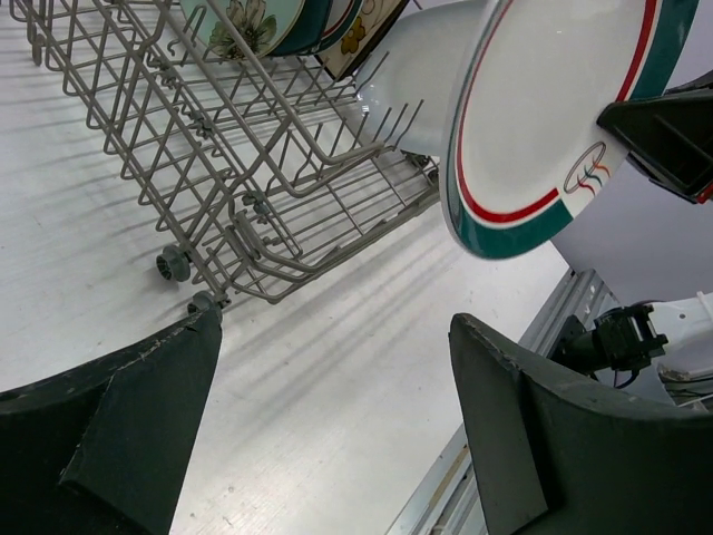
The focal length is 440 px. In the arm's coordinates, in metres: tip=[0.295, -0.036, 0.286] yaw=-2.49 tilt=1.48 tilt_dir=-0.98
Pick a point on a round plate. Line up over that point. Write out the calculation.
Round plate: at (530, 158)
Where the gripper would land: (156, 453)
Offset right in the picture ≈ 0.128 m
Offset up in the picture ≈ 0.140 m
Picture right, in the arm's axes = (cos(yaw), sin(yaw)) = (cos(-2.49), sin(-2.49)) = (-0.795, -0.606)
Picture up, in the arm's axes = (-sin(yaw), cos(yaw)) = (0.606, -0.795)
Move = offset right × picture right + offset up × picture up = 0.128 × (-0.795, -0.606) + 0.140 × (0.606, -0.795) = (-0.017, -0.189) m
Goal = tip + move = (0.295, -0.036) + (-0.017, -0.189) = (0.278, -0.225) m
Distance to move = √((-0.017)² + (-0.189)²) = 0.190 m
Lined up before moving (within 0.02 m)? 0.190 ≥ 0.02, so no
